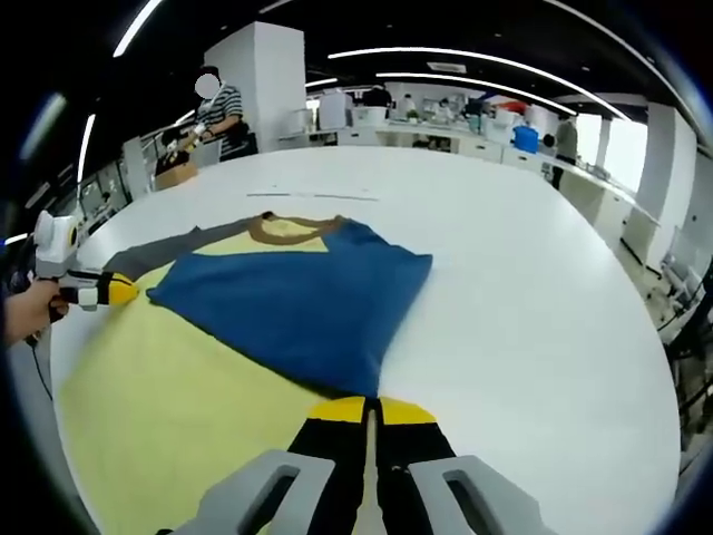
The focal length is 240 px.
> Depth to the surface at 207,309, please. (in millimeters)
173 mm, roughly.
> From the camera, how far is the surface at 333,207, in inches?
13.0 in from the camera.
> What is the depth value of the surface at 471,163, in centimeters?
Maybe 62.3 cm.
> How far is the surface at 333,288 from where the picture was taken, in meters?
Depth: 0.186 m.
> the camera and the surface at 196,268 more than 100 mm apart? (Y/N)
Y
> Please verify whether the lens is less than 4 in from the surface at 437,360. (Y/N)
N
